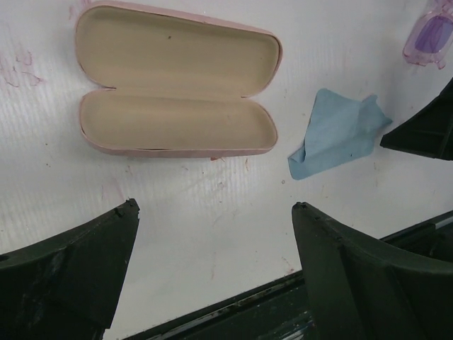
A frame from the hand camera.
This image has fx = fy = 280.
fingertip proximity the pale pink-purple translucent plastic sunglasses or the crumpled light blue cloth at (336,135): The crumpled light blue cloth.
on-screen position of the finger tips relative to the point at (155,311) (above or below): Above.
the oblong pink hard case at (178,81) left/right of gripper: Left.
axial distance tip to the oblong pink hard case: 13.2 cm.
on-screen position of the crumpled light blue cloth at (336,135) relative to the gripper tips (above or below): Above.
